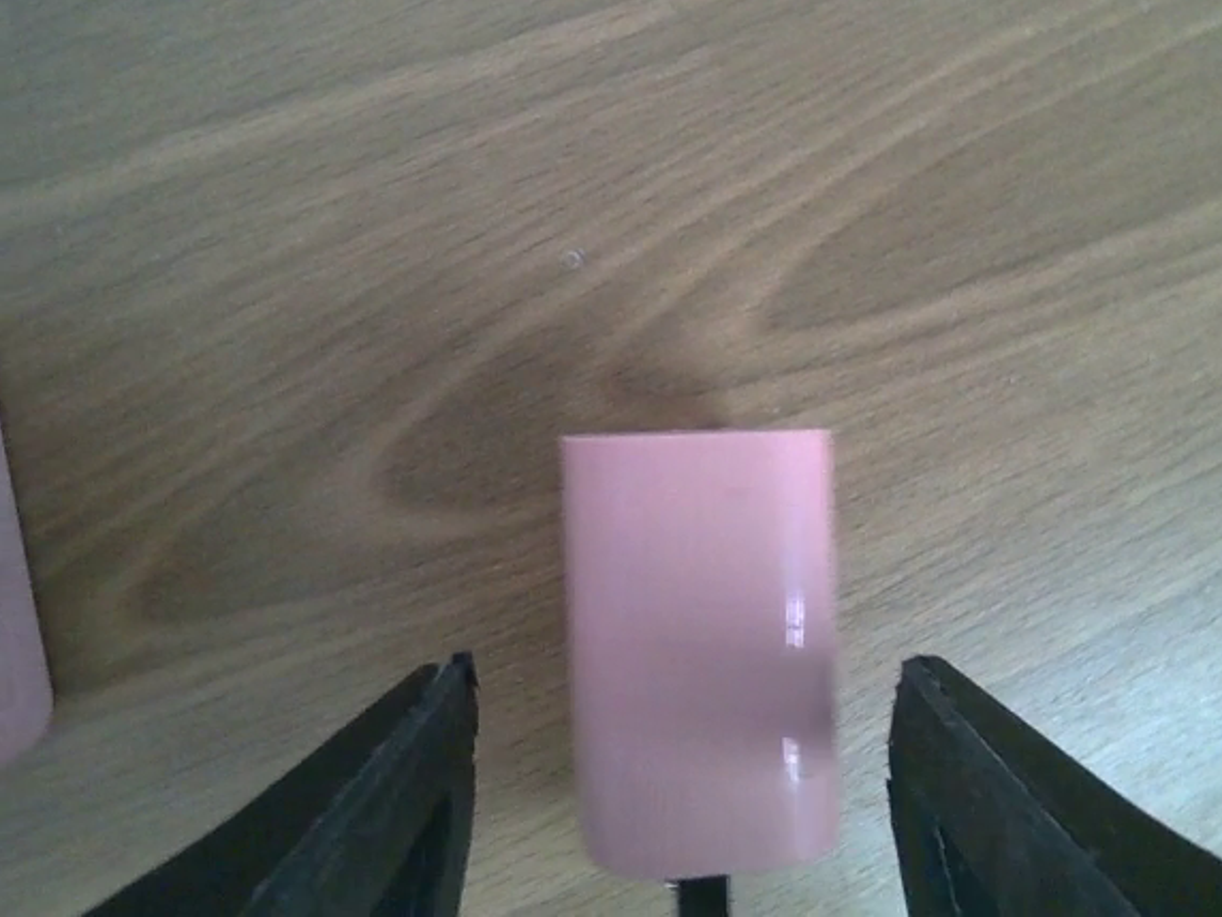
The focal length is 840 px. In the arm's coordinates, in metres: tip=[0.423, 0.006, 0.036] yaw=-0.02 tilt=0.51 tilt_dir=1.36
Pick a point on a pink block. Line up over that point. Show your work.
Pink block: pixel (699, 533)
Where the gripper would land: (680, 713)
Error right in the image ≈ 0.002 m
Error up in the image ≈ 0.021 m
Image right, in the arm's axes = (cos(yaw), sin(yaw)) = (cos(-0.02), sin(-0.02)) = (1.000, -0.020)
Image up, in the arm's axes = (-sin(yaw), cos(yaw)) = (0.020, 1.000)
Move = error right · image right + error up · image up = 0.002 · (1.000, -0.020) + 0.021 · (0.020, 1.000) = (0.002, 0.021) m
New position = tip + move = (0.423, 0.006) + (0.002, 0.021) = (0.425, 0.027) m
Distance to move = √(0.002² + 0.021²) = 0.021 m
Lined up before the move (within 0.02 m)? 0.021 ≥ 0.02, so no
